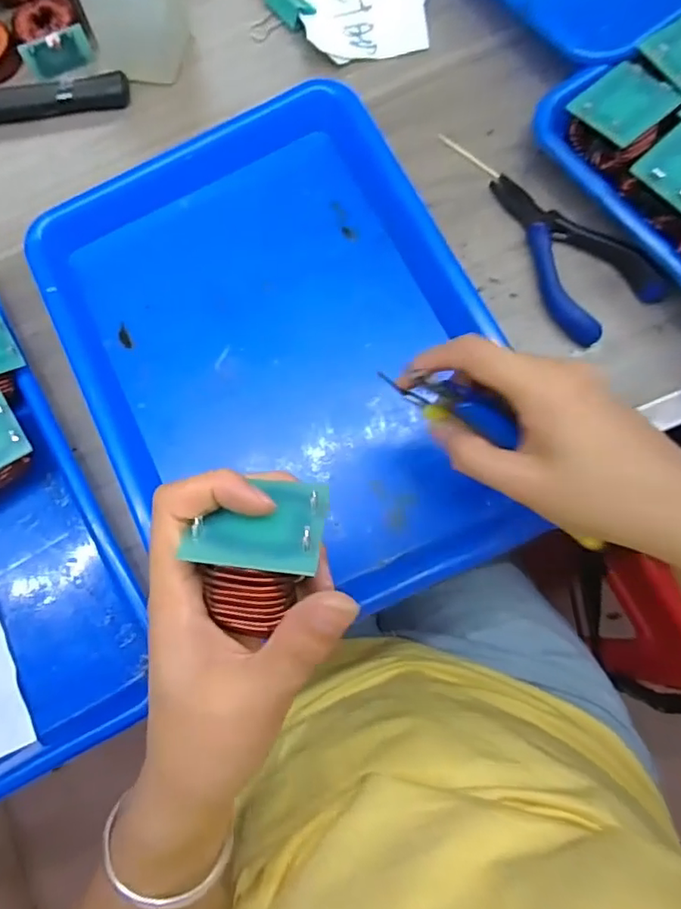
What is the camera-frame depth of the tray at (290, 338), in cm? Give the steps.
Edges: (200, 134), (398, 601)
Real span across the line of sight: about 33.3 cm
Span in the image = sqrt((398 - 200)^2 + (601 - 134)^2) = 507 px
Focal length: about 550 px
Depth = focal length * real span / span in the image = 550 * 33.3 / 507 = 36.1 cm
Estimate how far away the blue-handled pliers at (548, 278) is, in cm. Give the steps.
Edges: (490, 181), (667, 295)
Real span across the line of sight: about 13.6 cm
Span in the image = sqrt((667 - 490)^2 + (295 - 181)^2) = 211 px
Depth = focal length * real span / span in the image = 550 * 13.6 / 211 = 35.5 cm
